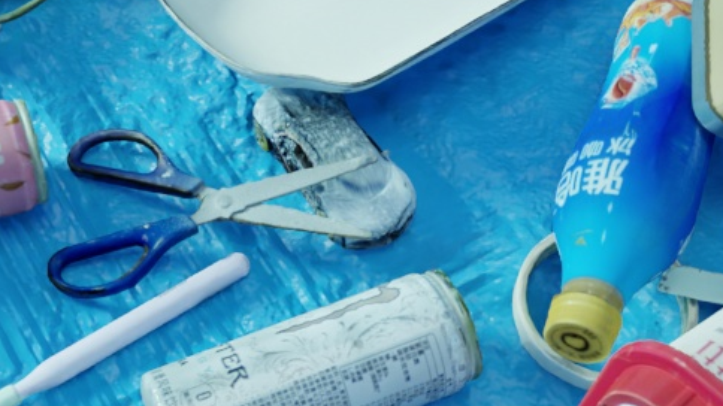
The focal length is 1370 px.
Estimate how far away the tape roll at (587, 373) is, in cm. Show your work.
Edge pixels: (527, 253), (688, 330)
Actual size ≈ 8.5 cm
Size in the image = √((688 - 527)² + (330 - 253)²) = 178 px
Distance = focal length × actual size / size in the image = 1370 × 8.5 / 178 = 65.4 cm
